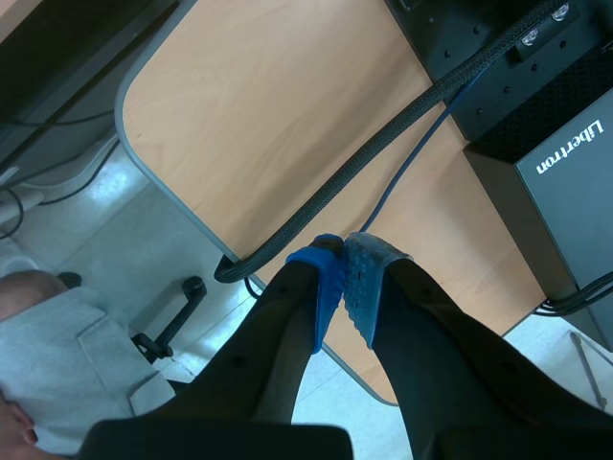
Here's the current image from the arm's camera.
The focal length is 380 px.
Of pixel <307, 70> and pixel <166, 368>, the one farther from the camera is pixel <166, 368>.
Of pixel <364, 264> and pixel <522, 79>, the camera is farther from pixel <522, 79>.
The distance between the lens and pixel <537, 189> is 303 millimetres.
